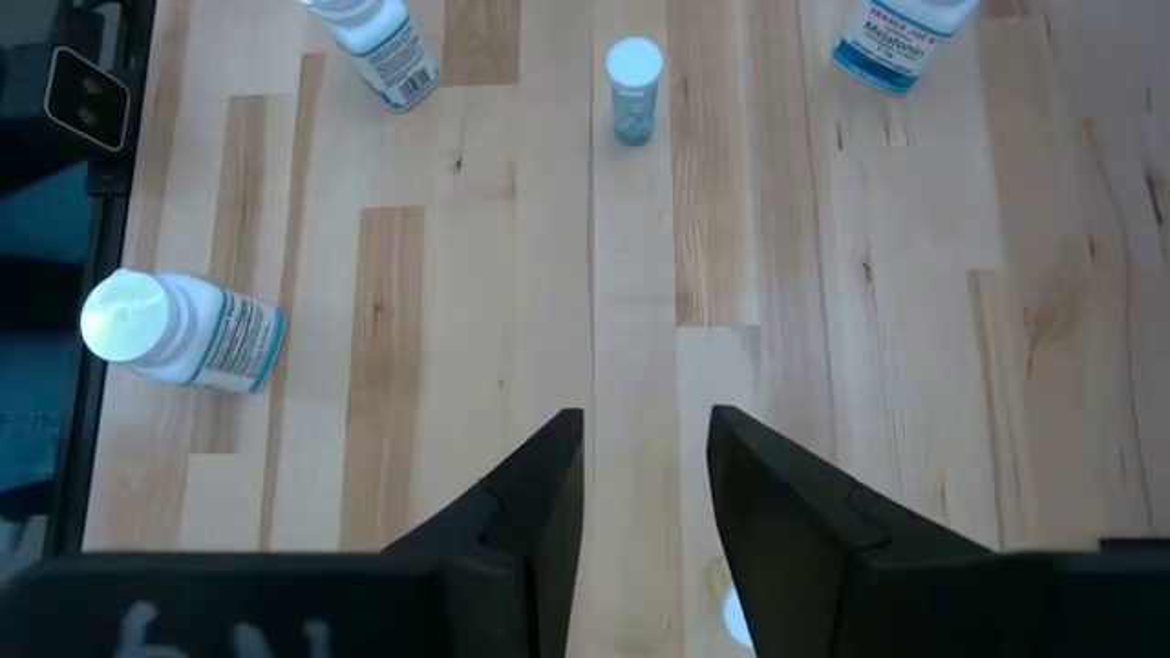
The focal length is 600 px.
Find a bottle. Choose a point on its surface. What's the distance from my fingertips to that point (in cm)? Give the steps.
Where the fingertips would meet: at (650, 435), depth: about 10.9 cm
Bottle: at (192, 335), depth: about 26.3 cm
Ahead = object depth - fingertip depth = 26.3 - 10.9 = 15.4 cm
Right of the fingertips: about -18.9 cm
Down from the fingertips: about -1.8 cm
Total distance = sqrt(ahead^2 + right^2 + down^2) = sqrt(15.4^2 + (-18.9)^2 + (-1.8)^2) = 24.4 cm
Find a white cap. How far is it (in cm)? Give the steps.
Position in the image: (128, 309)
Edge pixels: (92, 350), (159, 283)
Size in pixels = sqrt((159 - 92)^2 + (350 - 283)^2) = 95 px
True size: about 3.8 cm
Distance = focal length * true size / size in pixels = 600 * 3.8 / 95 = 24.0 cm
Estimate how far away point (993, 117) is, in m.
0.325
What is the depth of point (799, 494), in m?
0.071
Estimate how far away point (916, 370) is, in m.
0.304
